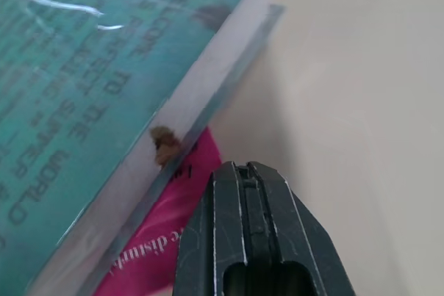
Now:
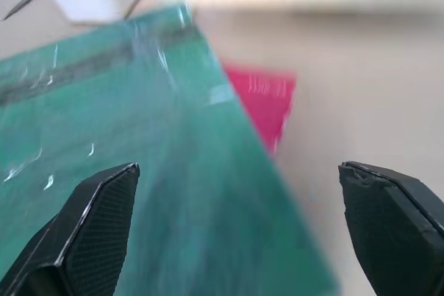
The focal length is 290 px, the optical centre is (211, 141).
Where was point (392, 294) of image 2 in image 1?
on the gripper
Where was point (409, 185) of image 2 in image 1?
on the gripper
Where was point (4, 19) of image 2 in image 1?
out of view
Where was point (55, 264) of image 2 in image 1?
on the gripper
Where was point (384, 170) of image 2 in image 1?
on the gripper
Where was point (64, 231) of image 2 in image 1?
on the gripper
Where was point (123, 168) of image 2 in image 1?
on the gripper
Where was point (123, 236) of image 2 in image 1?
on the gripper
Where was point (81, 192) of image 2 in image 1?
on the gripper
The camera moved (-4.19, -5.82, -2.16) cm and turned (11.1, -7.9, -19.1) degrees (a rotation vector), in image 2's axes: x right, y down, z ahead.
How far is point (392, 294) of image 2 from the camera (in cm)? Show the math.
Match in image 1: it moves with the camera, so can't triangulate
Depth ≈ 6.8 cm
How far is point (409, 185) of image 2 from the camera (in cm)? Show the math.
Match in image 1: it moves with the camera, so can't triangulate
Depth ≈ 7.0 cm
